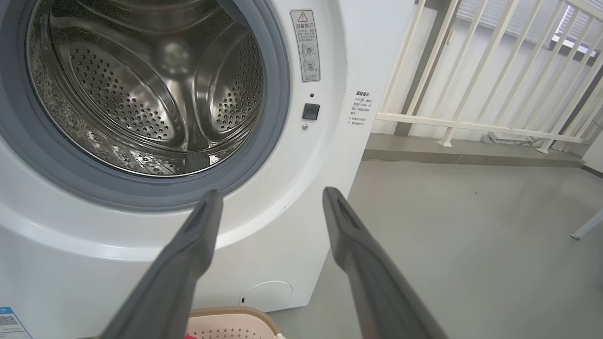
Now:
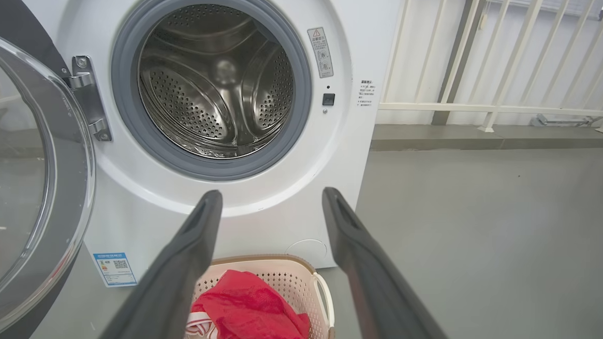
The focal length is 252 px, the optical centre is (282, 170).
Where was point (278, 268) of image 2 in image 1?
[231, 323]
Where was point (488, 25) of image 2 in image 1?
[456, 41]
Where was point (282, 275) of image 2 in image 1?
[236, 331]
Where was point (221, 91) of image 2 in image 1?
[168, 82]
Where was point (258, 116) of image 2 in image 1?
[215, 116]
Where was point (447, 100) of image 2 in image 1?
[412, 113]
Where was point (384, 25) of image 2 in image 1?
[394, 19]
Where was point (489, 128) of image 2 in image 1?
[448, 143]
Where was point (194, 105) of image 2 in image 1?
[132, 97]
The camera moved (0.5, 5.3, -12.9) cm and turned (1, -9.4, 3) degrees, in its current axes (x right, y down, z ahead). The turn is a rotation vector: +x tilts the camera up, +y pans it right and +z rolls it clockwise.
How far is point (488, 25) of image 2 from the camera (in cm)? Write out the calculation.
Same point in image 1: (456, 41)
Lens distortion: too large to triangulate
Depth ≈ 136.5 cm
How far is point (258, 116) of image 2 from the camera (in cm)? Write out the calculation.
Same point in image 1: (215, 116)
Lens distortion: small
With the camera's turn undone = (215, 116) rotated by (-1, 9.4, -3) degrees = (255, 125)
Disparity in y = 125 - 116 = 9 px, too small to triangulate
Depth ≈ 81.8 cm
